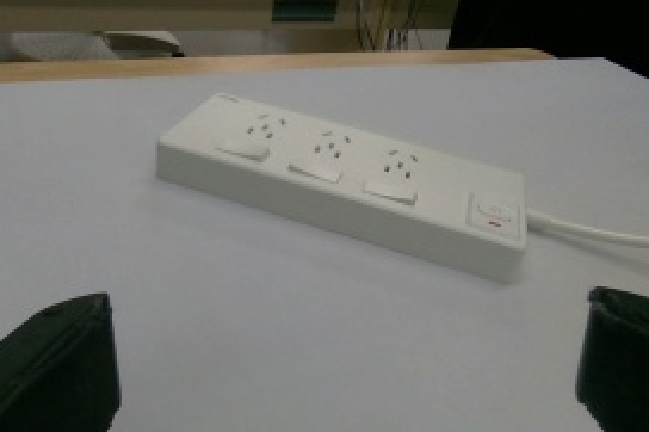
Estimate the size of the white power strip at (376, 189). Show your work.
True size: about 21.1 cm
Endpoints: (171, 131), (527, 232)
Size in pixels = sqrt((527 - 171)^2 + (232 - 131)^2) = 370 px
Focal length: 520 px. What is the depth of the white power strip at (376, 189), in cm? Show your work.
Depth = focal length * true size / size in pixels = 520 * 21.1 / 370 = 29.7 cm
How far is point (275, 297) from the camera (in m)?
0.251
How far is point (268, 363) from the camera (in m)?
0.219
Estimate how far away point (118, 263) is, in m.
0.254
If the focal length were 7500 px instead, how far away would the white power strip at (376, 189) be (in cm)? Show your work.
Depth = focal length * true size / size in pixels = 7500 * 21.1 / 370 = 427.7 cm
